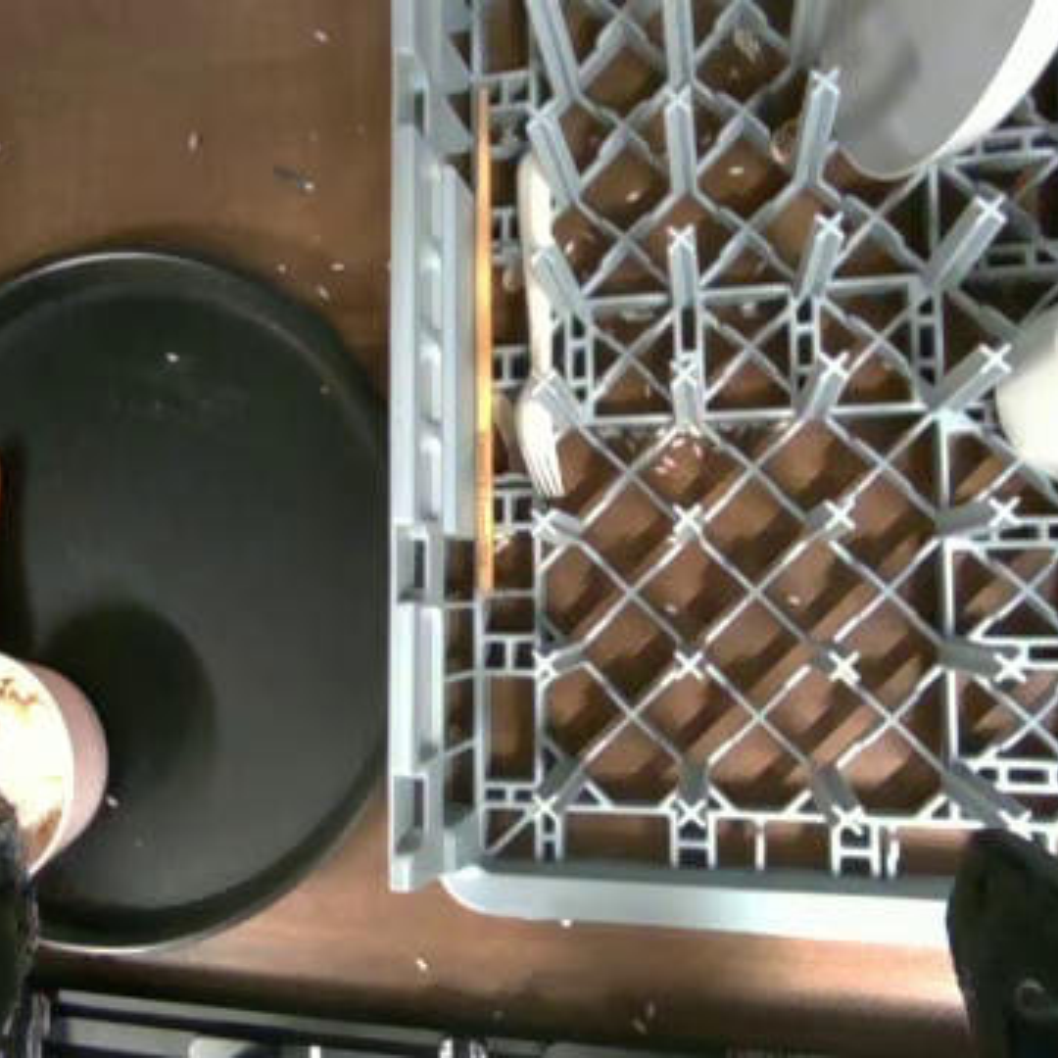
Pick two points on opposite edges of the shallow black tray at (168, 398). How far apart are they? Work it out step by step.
Physical size ≈ 36.2 cm
Edge pixels: (102, 254), (102, 947)
Apparent size = 947 - 254 = 693 px
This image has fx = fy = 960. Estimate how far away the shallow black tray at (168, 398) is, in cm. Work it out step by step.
Distance = focal length × physical size / apparent size = 960 × 36.2 / 693 = 50.1 cm
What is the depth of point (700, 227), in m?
0.436
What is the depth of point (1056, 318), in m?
0.341
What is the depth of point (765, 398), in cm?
42.4
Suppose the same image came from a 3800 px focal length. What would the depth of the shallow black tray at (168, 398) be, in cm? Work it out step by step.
Distance = focal length × physical size / apparent size = 3800 × 36.2 / 693 = 198.5 cm
